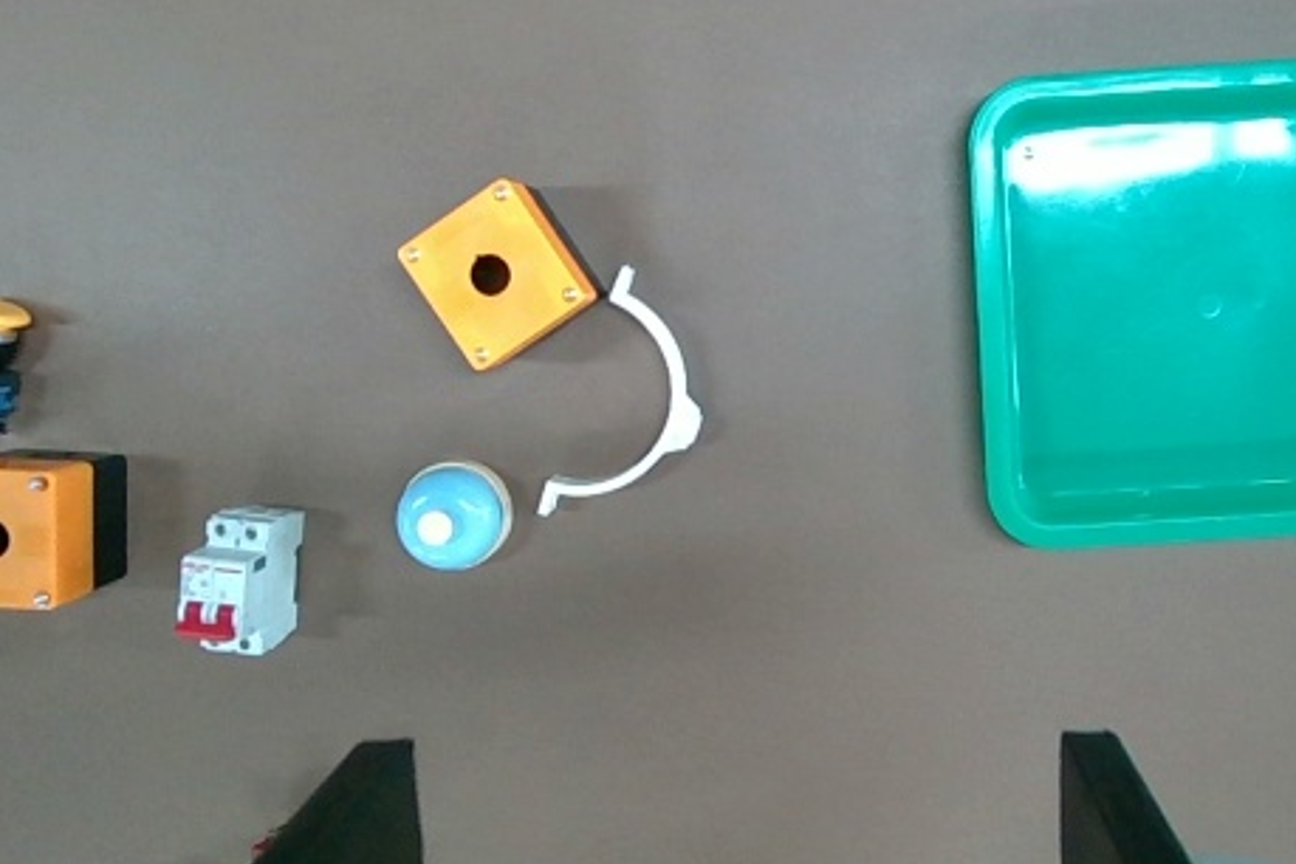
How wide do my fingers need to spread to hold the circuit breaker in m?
around 0.064 m
